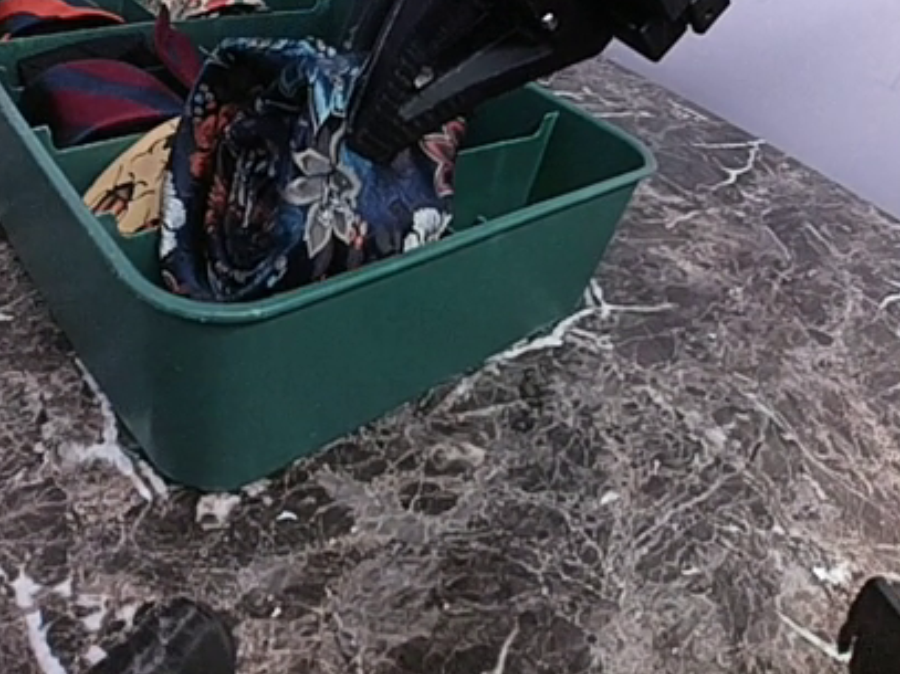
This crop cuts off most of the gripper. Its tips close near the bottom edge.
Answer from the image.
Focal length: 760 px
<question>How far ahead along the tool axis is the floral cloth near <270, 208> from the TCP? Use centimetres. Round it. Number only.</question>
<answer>11</answer>
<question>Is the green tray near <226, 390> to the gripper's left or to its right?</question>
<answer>left</answer>
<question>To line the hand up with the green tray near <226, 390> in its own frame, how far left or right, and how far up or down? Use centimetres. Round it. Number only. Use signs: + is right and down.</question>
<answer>-8, 2</answer>
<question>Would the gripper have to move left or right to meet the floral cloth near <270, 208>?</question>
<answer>left</answer>
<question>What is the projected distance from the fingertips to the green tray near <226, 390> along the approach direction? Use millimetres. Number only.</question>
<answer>90</answer>
